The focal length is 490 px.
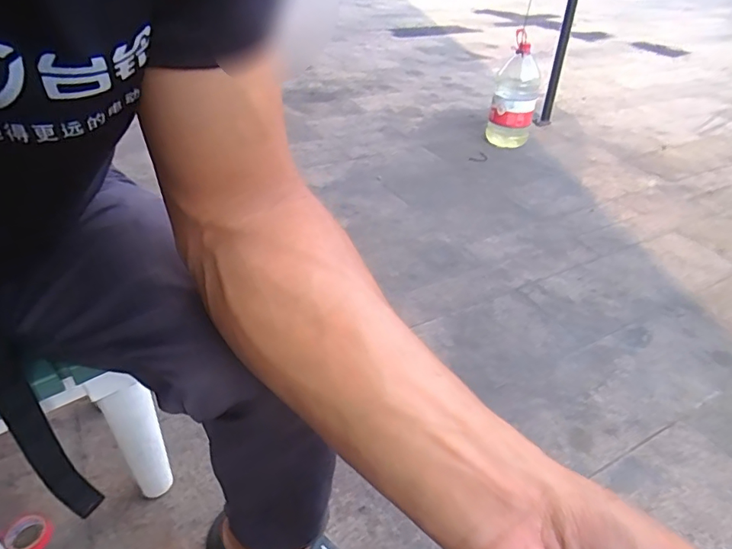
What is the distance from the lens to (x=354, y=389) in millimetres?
220

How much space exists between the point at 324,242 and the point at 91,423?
27.37 inches

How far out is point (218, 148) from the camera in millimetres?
248

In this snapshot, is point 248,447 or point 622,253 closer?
point 248,447

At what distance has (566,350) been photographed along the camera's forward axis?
97.8 cm

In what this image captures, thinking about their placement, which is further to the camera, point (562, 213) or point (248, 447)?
point (562, 213)

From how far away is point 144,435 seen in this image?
0.608 metres

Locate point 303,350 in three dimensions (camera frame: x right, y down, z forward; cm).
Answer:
(-3.0, 3.6, 23.5)

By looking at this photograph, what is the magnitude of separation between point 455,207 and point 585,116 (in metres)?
1.073

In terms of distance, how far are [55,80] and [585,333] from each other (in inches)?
40.78

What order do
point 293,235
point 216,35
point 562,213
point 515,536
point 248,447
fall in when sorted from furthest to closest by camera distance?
point 562,213 → point 248,447 → point 293,235 → point 216,35 → point 515,536

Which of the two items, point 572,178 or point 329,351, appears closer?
point 329,351

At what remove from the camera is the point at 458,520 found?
192mm

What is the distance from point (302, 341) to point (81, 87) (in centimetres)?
14.4

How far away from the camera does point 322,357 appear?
0.755ft

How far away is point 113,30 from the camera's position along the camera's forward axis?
0.199m

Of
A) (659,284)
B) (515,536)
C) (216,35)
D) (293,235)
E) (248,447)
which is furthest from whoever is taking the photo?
(659,284)

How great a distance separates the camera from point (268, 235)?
268 mm

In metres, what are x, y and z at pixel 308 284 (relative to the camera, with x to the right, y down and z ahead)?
(-0.029, 0.005, 0.249)

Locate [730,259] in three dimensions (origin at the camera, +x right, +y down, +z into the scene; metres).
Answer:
(0.918, -0.037, 1.236)

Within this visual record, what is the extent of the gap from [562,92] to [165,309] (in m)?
2.211

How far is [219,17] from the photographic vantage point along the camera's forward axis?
22.2 centimetres

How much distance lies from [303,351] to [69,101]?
14.8cm
